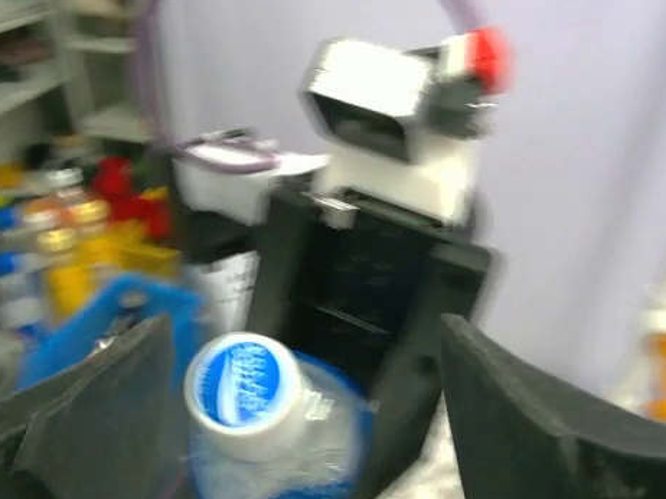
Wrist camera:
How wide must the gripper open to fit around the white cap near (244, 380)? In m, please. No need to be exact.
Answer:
Close to 0.04 m.
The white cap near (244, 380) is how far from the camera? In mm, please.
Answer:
152 mm, roughly.
